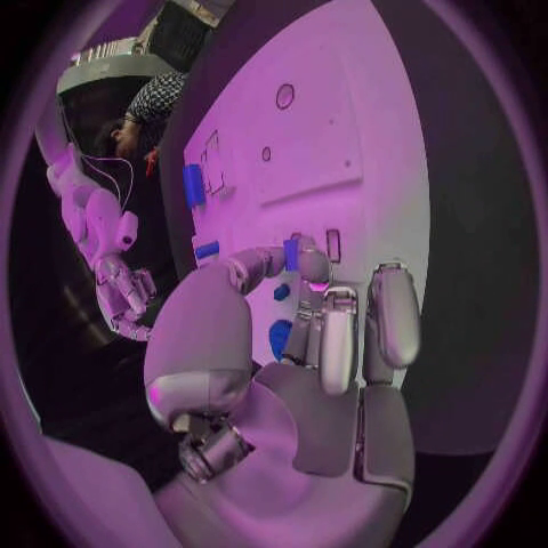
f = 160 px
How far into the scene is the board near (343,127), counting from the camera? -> Its depth is about 3.8 in.
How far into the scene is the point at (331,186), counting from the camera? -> Its depth is about 4.7 in.
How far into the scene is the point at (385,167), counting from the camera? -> Its depth is about 3.4 in.
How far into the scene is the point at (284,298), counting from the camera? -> Its depth is about 7.7 in.
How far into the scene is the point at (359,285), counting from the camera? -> Its depth is about 5.0 in.
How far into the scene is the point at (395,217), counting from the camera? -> Its depth is about 3.7 in.
